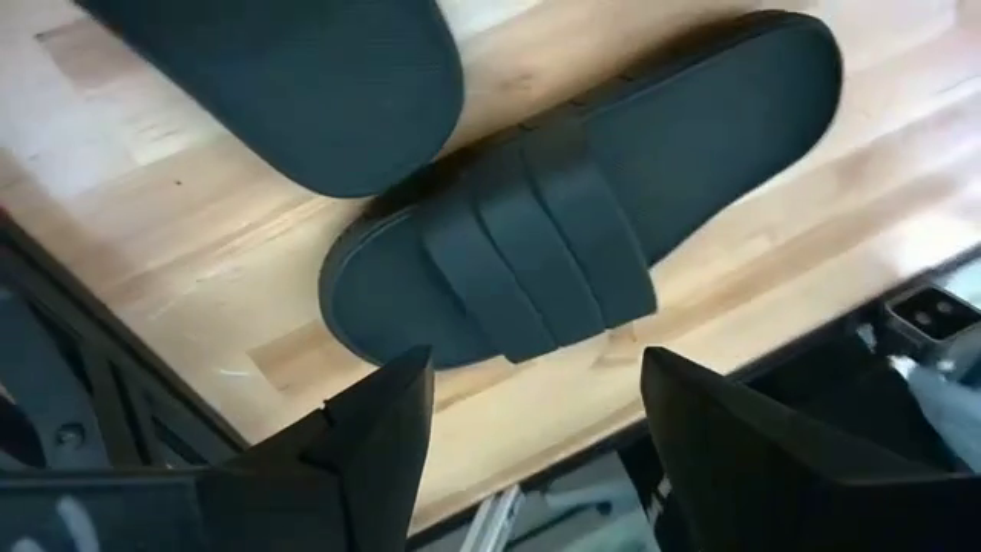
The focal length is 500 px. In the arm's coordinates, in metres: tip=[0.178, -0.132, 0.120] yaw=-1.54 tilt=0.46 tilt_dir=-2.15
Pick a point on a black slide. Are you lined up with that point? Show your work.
Black slide: at (471, 253)
Going straight down, the gripper lands at: (409, 173)
Gap right in the image ≈ 0.015 m
Gap up in the image ≈ -0.024 m
Image right, in the arm's axes = (cos(yaw), sin(yaw)) = (cos(-1.54), sin(-1.54)) = (0.031, -1.000)
Image up, in the arm's axes = (-sin(yaw), cos(yaw)) = (1.000, 0.031)
Move = gap right · image right + gap up · image up = 0.015 · (0.031, -1.000) + (-0.024) · (1.000, 0.031) = (-0.024, -0.016) m
New position = tip + move = (0.178, -0.132) + (-0.024, -0.016) = (0.154, -0.148) m
Distance to move = √((-0.024)² + (-0.016)²) = 0.029 m
Lined up (within 0.02 m)? 0.029 ≥ 0.02, so no
